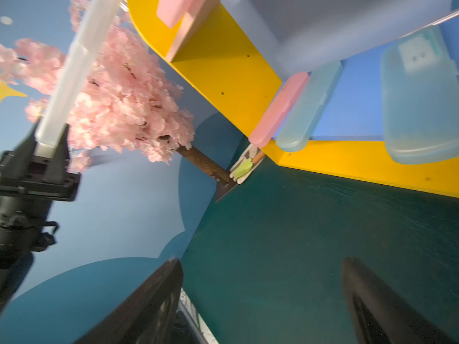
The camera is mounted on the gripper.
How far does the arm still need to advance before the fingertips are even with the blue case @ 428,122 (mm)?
approximately 148 mm
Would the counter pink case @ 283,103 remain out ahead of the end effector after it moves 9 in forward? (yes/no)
yes
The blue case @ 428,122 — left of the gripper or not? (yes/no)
no
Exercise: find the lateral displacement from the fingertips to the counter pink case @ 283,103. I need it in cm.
right: 5.5 cm
